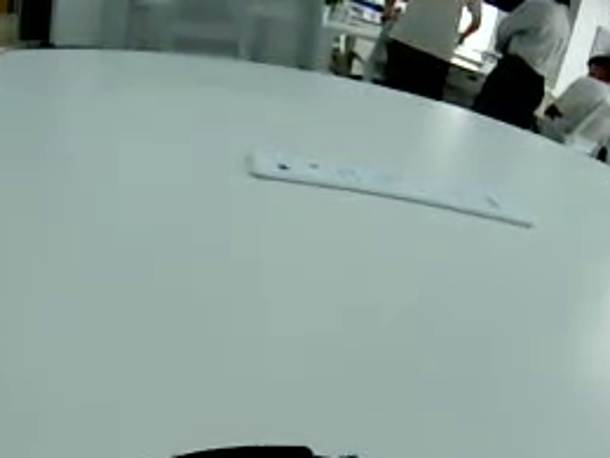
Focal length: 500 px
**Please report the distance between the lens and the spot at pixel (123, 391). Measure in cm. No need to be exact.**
approx. 18 cm

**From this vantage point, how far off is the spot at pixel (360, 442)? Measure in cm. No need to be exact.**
approx. 19 cm

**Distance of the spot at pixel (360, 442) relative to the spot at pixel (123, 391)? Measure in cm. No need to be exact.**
approx. 10 cm

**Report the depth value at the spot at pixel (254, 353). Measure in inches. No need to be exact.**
approx. 9 in

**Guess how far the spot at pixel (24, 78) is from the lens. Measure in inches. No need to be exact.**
approx. 23 in

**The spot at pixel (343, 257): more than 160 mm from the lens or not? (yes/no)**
yes

